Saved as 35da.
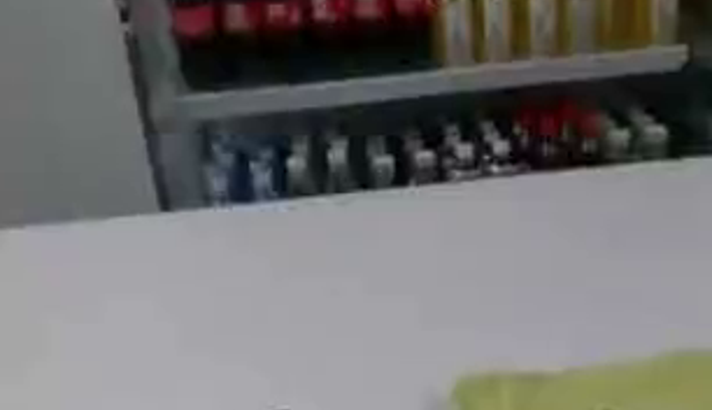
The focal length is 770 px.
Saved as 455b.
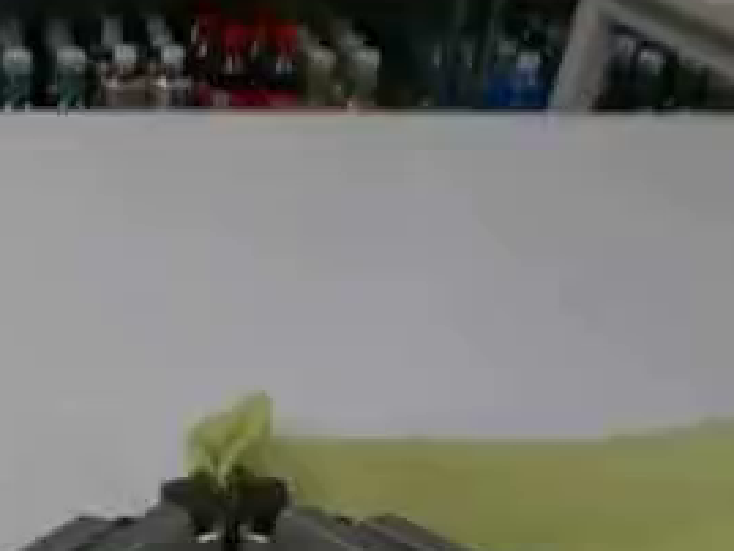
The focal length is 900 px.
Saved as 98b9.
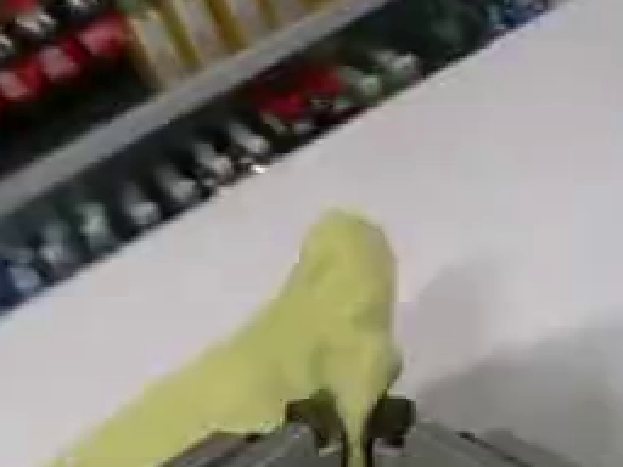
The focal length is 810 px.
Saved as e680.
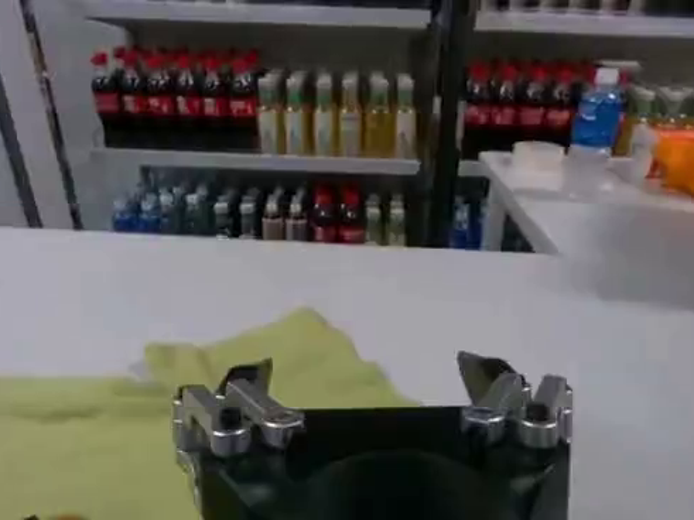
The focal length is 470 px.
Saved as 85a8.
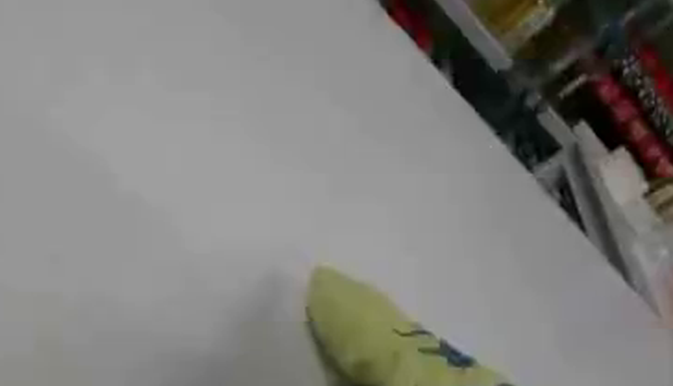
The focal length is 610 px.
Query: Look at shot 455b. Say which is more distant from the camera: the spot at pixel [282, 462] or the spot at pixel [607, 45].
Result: the spot at pixel [607, 45]
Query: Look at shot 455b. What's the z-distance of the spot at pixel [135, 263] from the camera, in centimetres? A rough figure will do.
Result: about 37 centimeters
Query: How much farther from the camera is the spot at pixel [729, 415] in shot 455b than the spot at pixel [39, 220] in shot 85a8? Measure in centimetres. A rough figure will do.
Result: 17 centimeters
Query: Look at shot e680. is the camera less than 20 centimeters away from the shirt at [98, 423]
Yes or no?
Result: no
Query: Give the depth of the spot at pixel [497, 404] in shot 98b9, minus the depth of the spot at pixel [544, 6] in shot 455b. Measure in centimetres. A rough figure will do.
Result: -120 centimeters
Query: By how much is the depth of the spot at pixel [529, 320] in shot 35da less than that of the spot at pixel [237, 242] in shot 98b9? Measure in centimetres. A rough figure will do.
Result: 8 centimeters
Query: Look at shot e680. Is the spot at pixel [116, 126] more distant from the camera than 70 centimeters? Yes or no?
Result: yes
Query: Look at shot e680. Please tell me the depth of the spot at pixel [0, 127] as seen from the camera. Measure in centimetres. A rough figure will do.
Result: about 188 centimeters
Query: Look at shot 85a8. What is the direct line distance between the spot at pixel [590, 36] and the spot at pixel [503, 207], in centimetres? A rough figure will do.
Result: about 84 centimeters
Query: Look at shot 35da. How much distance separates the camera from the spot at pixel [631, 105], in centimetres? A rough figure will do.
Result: about 151 centimeters
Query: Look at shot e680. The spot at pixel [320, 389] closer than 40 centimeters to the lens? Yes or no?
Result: yes
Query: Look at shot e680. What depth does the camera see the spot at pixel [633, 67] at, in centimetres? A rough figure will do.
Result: about 139 centimeters
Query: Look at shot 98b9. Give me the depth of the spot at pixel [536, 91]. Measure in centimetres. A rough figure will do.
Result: about 51 centimeters
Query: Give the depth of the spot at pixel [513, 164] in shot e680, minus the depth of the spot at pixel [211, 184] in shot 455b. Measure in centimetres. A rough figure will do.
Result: 54 centimeters
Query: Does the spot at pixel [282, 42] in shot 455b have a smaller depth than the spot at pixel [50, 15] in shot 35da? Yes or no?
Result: yes
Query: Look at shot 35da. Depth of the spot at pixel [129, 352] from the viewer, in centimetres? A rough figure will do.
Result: about 44 centimeters
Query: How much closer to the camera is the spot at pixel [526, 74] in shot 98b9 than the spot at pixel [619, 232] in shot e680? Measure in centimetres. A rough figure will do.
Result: 12 centimeters
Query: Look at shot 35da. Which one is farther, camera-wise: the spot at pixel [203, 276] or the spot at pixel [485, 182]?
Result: the spot at pixel [485, 182]
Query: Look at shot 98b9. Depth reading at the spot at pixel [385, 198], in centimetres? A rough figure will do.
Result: about 47 centimeters
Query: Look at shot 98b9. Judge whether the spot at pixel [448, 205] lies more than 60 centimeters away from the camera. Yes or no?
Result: no
